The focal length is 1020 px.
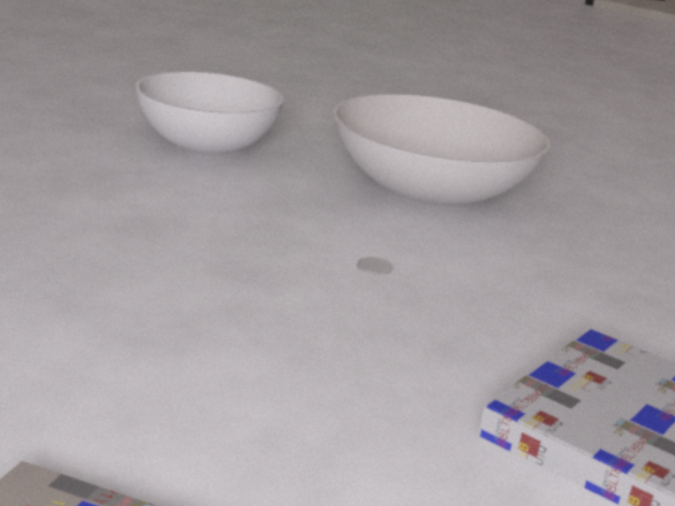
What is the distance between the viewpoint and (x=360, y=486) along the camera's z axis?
47.1cm

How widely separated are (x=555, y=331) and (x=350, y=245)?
16.6 cm

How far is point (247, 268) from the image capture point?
67.5 cm

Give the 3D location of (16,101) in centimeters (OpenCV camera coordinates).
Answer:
(-29.2, -13.9, 94.6)

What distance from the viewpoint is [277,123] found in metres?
0.981

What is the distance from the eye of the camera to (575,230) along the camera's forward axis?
81.2 cm

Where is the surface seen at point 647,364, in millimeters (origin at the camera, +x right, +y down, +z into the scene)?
(178, 64, 574)

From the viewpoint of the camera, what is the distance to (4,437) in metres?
0.476

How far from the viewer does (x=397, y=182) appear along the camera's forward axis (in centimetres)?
79.8

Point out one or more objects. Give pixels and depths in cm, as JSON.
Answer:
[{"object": "bowl", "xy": [438, 138], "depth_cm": 92.1}, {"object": "coin", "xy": [374, 265], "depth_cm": 69.7}]

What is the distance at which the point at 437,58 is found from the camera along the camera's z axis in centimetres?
134.0

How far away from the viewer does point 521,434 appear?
19.82 inches
